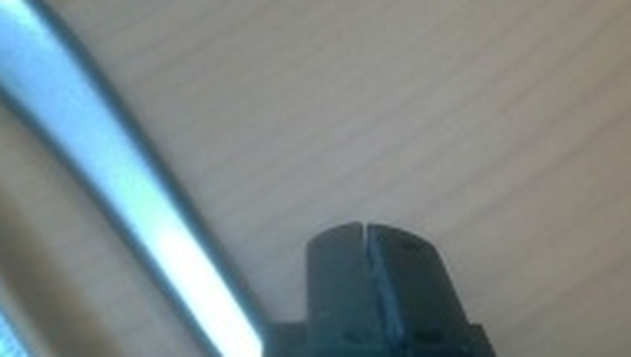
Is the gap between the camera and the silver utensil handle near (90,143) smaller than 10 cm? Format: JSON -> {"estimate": false}
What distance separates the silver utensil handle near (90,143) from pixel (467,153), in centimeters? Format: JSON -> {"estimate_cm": 6.4}
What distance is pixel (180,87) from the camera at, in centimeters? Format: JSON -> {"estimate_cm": 12.8}
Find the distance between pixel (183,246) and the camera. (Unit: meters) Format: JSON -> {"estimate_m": 0.116}
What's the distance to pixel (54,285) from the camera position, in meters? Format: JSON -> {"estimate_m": 0.114}
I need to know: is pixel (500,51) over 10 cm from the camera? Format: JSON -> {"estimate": true}
